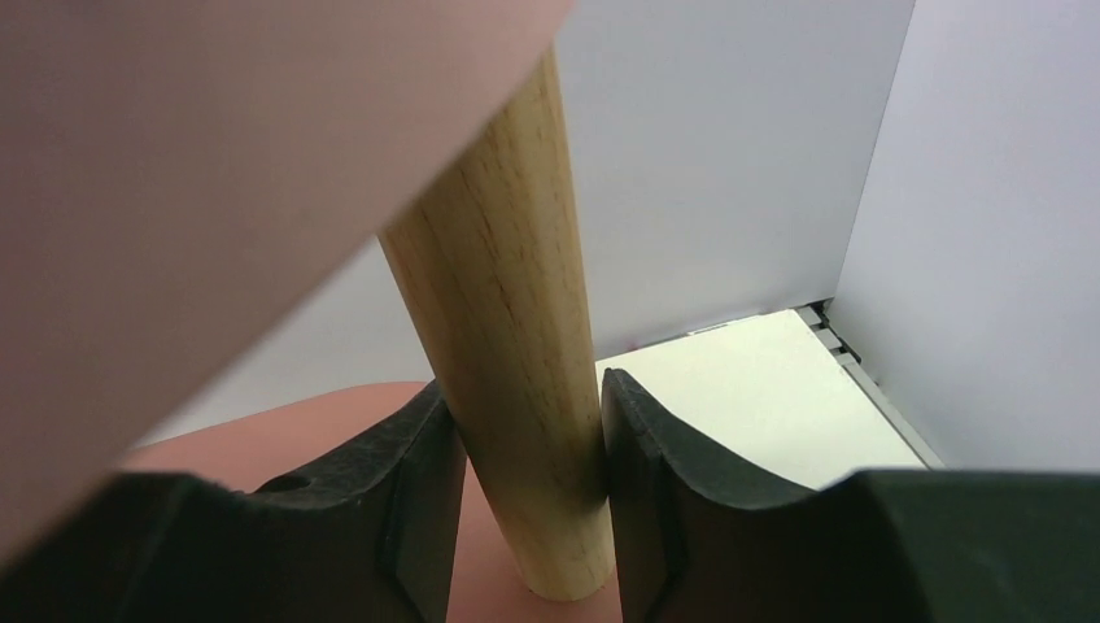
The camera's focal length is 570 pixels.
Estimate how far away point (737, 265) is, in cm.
45.3
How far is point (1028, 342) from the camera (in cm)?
31.6
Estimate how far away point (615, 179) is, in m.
0.38
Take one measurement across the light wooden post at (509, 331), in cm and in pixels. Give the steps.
True span ~ 2.9 cm
Endpoints: (421, 343), (587, 322)
Span in pixels = sqrt((587 - 421)**2 + (343 - 322)**2) = 167 px
